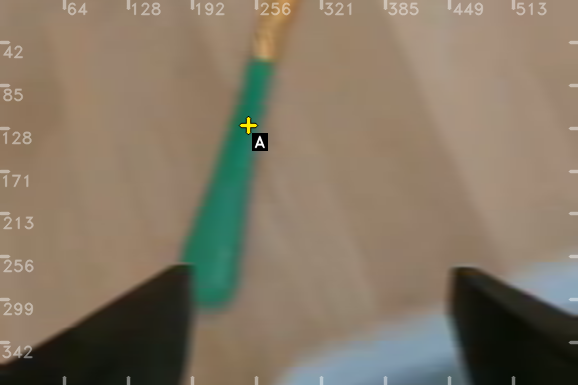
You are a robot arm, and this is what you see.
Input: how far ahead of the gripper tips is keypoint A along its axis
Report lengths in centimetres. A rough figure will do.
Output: about 11 cm
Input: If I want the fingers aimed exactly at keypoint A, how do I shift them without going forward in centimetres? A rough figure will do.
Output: left: 2 cm; up: 1 cm
